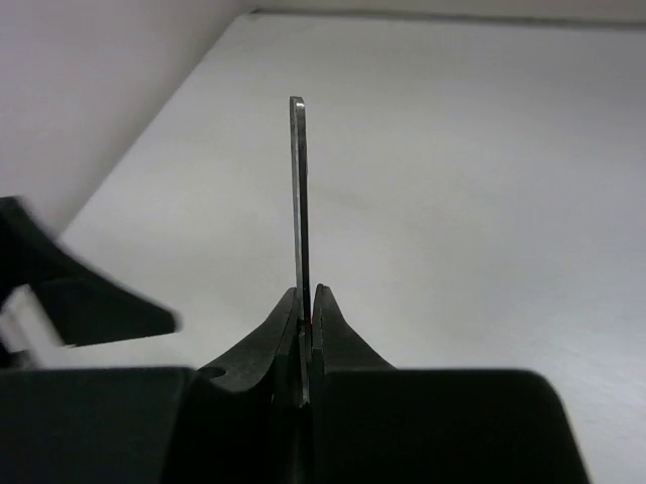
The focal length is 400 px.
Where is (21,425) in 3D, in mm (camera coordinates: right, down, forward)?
(-24, 14, 31)

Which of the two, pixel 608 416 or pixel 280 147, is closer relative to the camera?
pixel 608 416

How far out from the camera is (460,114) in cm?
44.8

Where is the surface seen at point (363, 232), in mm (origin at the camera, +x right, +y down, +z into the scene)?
(42, -14, 436)

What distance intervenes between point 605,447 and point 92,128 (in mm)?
828

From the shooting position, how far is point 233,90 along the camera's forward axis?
67.6cm

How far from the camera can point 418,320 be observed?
36.7 centimetres

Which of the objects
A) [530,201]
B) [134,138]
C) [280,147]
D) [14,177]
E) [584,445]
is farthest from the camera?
[134,138]

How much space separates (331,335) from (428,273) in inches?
11.95

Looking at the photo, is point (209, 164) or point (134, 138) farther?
point (134, 138)

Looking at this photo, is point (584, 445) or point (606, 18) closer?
point (584, 445)

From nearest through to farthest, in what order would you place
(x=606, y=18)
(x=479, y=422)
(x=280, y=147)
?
(x=479, y=422)
(x=606, y=18)
(x=280, y=147)

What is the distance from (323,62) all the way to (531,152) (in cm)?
34.9

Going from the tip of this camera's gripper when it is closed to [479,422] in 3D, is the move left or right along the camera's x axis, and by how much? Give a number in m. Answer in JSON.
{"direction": "right", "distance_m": 0.017}

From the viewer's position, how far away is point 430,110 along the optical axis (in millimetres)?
470

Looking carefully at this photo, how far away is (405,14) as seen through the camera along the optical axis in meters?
0.572

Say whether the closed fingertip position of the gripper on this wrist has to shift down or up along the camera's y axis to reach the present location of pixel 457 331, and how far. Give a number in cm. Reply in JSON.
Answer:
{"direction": "down", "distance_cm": 5.6}

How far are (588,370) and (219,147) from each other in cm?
54.6

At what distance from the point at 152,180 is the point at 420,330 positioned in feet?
1.678

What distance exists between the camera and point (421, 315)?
368 millimetres

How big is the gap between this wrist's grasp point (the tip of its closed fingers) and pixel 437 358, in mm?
235

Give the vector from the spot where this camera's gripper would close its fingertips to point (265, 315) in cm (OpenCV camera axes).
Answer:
(-6.1, 5.9, 29.5)

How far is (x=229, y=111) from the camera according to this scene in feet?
2.142

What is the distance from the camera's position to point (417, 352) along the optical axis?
0.355m

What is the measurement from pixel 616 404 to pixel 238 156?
517 mm

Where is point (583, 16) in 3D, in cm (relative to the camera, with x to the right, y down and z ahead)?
(28.7, -25.4, 43.8)

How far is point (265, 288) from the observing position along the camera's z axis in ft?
1.508
